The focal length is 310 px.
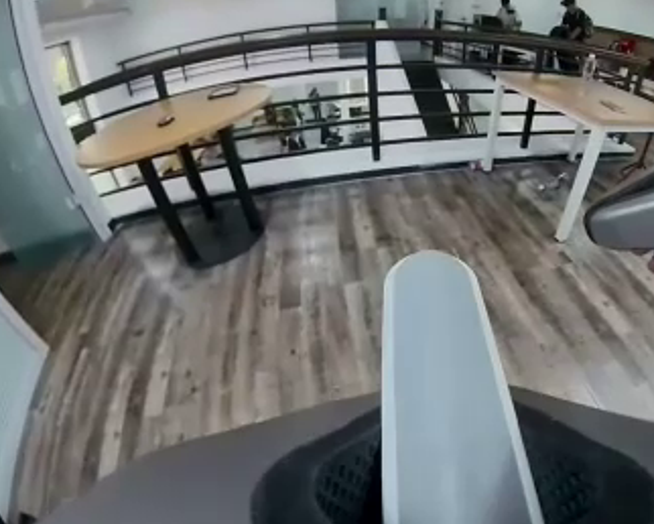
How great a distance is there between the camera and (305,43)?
1683mm

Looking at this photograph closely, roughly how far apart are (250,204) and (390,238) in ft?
2.668

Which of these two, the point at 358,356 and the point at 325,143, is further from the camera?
the point at 325,143

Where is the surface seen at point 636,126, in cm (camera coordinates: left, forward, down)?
(-139.9, 85.8, -65.2)

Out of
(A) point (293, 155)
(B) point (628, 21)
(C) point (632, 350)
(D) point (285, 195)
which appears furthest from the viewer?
(B) point (628, 21)

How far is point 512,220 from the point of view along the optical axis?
1.564 metres

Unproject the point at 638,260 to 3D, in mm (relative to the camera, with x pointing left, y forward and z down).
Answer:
(-1685, 1113, 31)

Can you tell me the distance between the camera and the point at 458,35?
1567 mm

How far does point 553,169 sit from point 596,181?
372mm

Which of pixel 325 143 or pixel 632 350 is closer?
pixel 632 350

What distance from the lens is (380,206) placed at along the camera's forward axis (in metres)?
1.890

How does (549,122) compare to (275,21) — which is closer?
(549,122)

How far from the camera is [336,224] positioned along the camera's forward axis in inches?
71.72

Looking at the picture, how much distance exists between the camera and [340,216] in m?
1.880

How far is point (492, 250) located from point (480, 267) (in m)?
0.151

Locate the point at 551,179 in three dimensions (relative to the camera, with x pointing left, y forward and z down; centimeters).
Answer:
(-163.0, 180.5, -62.1)

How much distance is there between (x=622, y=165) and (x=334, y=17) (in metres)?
6.320

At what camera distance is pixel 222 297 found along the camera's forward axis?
1.578m

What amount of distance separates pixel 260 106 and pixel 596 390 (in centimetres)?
183.1

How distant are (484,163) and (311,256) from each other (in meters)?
1.446

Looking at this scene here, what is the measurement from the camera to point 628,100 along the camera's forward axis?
42.26 inches

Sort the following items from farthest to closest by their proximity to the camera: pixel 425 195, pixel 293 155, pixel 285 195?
pixel 293 155, pixel 285 195, pixel 425 195

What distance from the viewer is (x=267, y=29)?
18.640 feet
